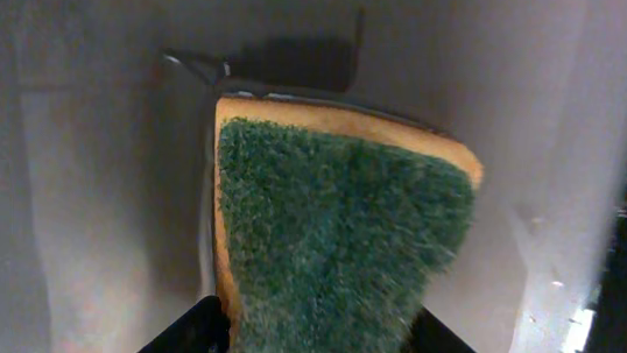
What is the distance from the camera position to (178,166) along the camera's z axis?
3.65 inches

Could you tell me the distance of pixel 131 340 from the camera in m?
0.103

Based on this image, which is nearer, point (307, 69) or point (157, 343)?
point (157, 343)

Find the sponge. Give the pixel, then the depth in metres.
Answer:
(331, 241), 0.079 metres

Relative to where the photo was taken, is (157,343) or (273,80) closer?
(157,343)

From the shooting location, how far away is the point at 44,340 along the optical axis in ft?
0.333

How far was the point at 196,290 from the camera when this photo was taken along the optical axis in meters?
0.101

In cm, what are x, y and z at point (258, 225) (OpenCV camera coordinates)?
(-1.2, 1.0, 7.9)

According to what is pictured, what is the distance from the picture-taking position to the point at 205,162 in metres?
0.093

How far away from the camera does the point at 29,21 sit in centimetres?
8.3

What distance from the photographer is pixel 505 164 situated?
0.321ft

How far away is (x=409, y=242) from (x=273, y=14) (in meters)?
0.059

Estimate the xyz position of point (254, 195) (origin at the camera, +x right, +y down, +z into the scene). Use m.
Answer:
(-0.012, 0.004, 0.078)

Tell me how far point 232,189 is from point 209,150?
1.8cm

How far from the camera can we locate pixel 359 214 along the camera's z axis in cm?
7.8

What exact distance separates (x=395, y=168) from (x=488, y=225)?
43 mm

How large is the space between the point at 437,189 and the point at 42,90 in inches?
3.58
